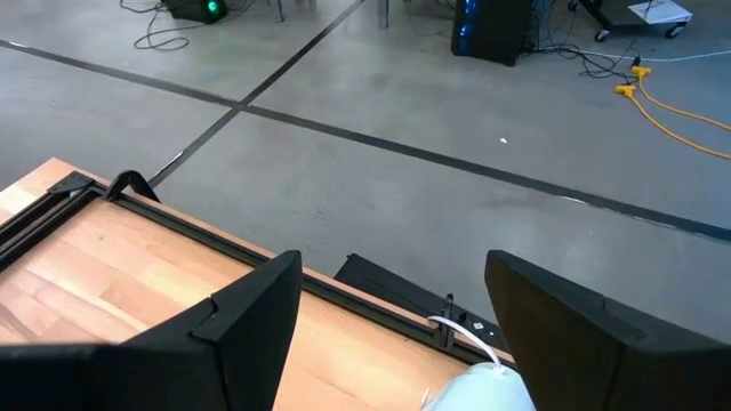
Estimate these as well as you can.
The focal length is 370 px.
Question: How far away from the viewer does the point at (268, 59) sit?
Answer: 279 cm.

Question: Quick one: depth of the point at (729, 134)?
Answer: 201 cm.

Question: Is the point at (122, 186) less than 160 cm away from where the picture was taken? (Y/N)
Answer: Y.

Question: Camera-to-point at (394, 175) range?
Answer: 193 cm.

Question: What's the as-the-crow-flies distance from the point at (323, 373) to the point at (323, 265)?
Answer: 110 cm.

